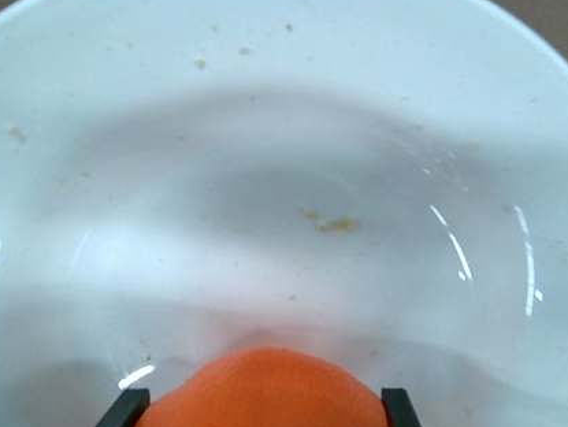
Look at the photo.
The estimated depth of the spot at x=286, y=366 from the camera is 13.2 cm.
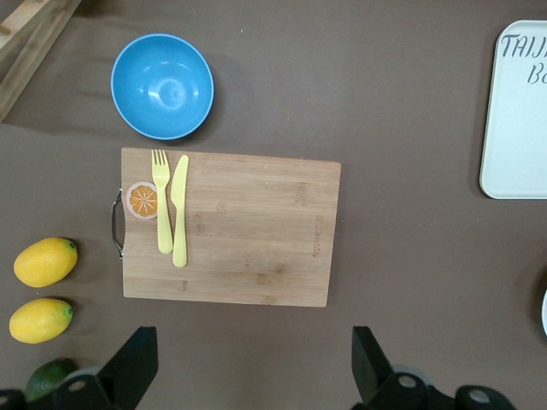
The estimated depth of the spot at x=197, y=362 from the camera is 56.6 cm.
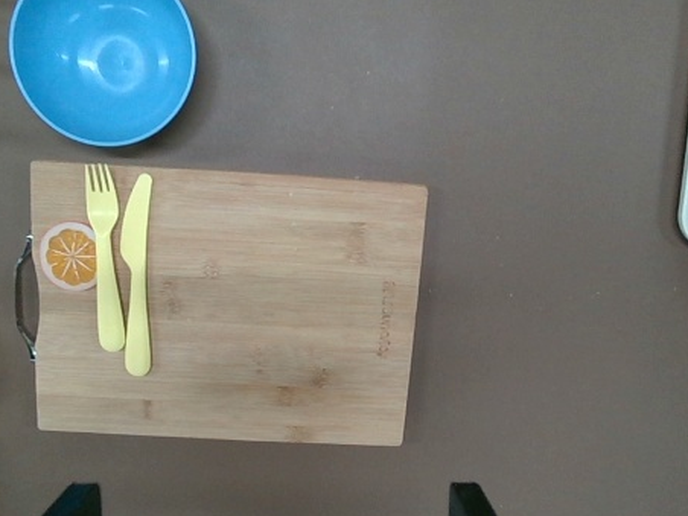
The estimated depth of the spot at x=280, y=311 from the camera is 50.7 cm.
